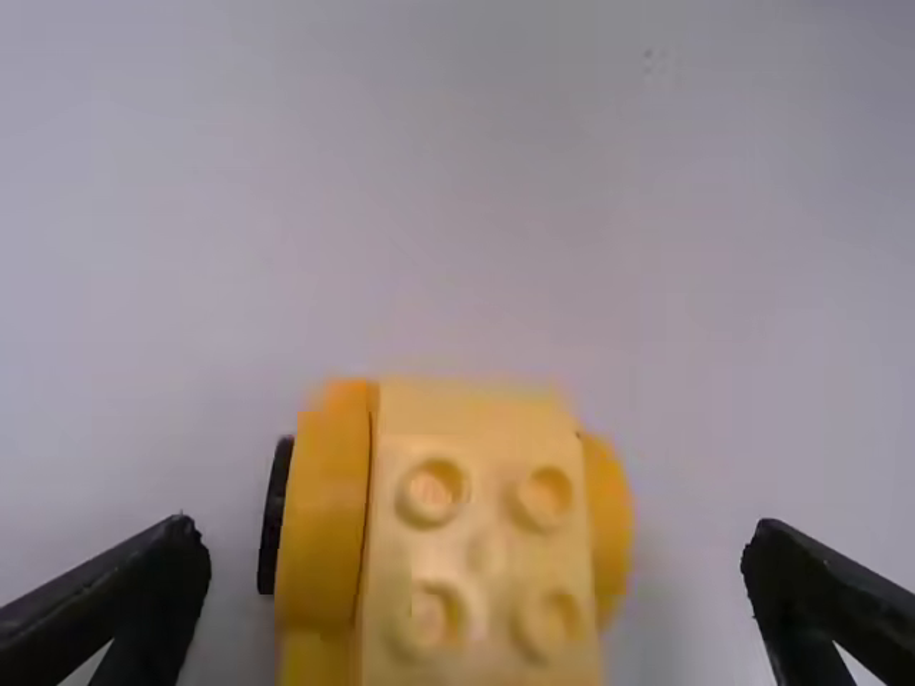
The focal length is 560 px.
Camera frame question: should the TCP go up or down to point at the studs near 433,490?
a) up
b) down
a
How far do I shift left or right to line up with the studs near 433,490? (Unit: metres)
left 0.005m
